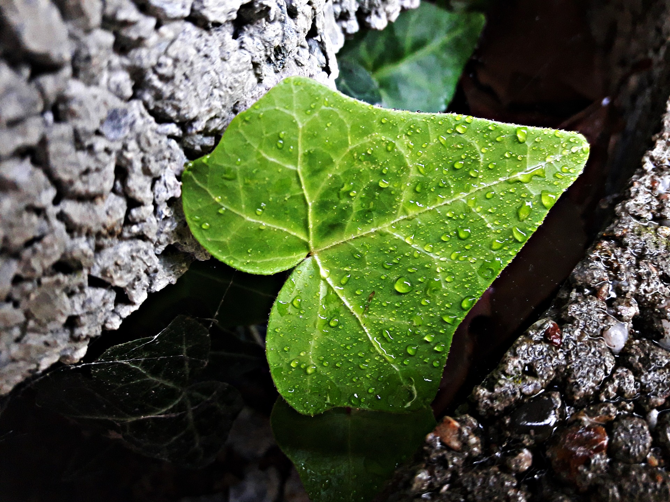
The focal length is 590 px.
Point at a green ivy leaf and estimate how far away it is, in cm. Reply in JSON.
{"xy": [370, 231], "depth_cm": 9.1}
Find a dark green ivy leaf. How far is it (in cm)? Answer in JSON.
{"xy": [152, 396], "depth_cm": 10.1}
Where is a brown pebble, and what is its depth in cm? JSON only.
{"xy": [576, 448], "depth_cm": 8.0}
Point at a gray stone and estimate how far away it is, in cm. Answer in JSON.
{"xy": [630, 440], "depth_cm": 7.9}
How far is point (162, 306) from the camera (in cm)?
10.0
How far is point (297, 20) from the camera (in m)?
0.096
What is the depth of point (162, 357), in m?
0.099
